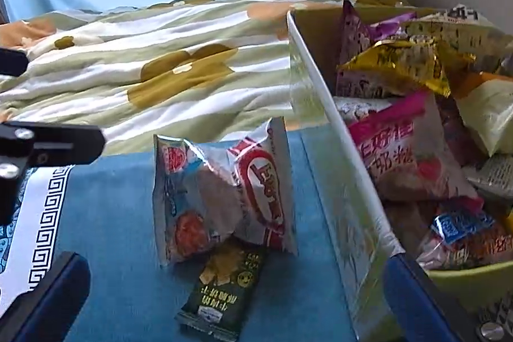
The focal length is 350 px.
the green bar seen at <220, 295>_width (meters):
0.05
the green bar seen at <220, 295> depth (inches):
11
